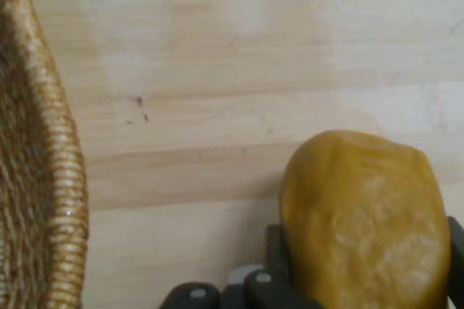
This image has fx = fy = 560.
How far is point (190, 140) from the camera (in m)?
0.243
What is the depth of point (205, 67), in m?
0.254
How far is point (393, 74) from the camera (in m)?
0.259
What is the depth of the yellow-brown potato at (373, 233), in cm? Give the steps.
Actual size ≈ 4.6 cm
Endpoints: (286, 237), (448, 230)
Apparent size = √((448 - 286)² + (237 - 230)²) = 162 px
Depth = focal length × actual size / apparent size = 560 × 4.6 / 162 = 15.9 cm
